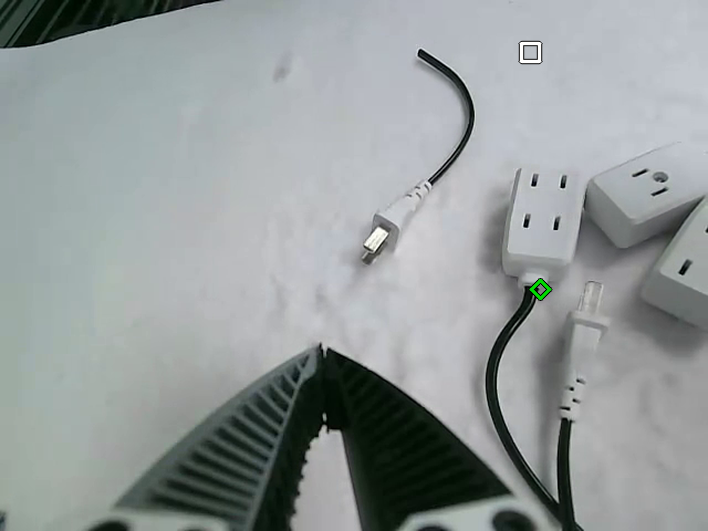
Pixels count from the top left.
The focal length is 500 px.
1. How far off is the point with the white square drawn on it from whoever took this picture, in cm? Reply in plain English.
The camera sees the point with the white square drawn on it at a depth of 24.8 cm.
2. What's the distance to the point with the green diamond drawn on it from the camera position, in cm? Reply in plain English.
The point with the green diamond drawn on it sits 18.3 cm from the camera.
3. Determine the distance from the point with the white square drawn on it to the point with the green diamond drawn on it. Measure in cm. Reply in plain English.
The point with the white square drawn on it and the point with the green diamond drawn on it are 13.2 cm apart.
